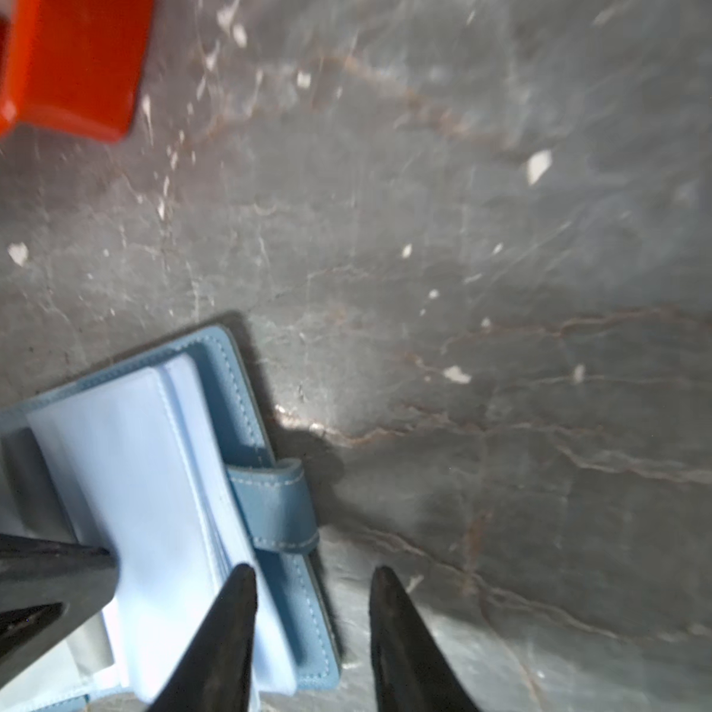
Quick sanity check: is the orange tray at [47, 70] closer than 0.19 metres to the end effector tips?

yes

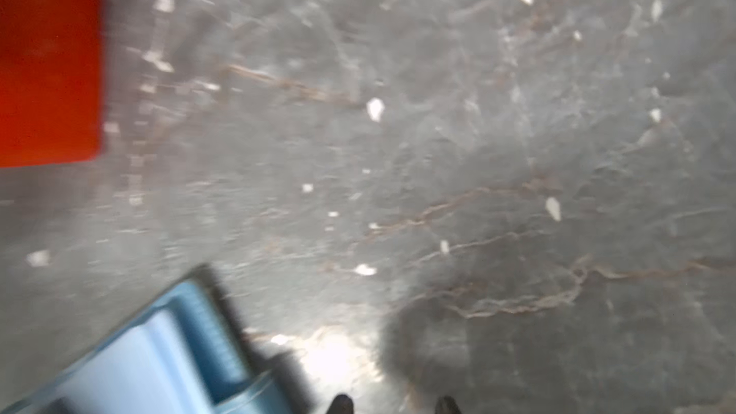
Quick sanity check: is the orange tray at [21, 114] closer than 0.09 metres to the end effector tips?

no

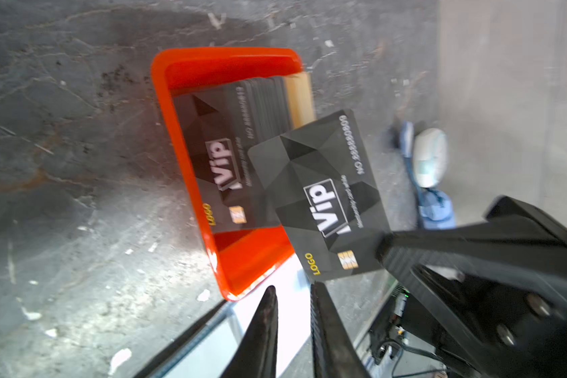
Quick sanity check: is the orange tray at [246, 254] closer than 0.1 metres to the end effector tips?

yes

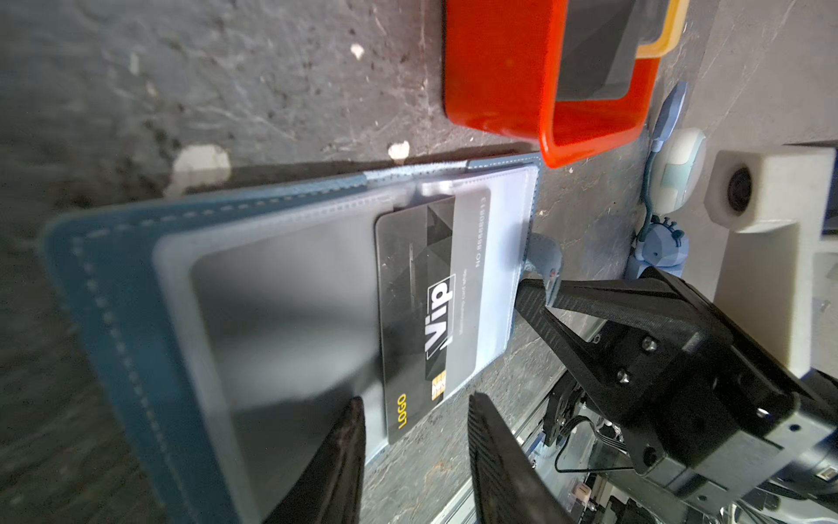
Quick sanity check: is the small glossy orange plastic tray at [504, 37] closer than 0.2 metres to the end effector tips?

yes

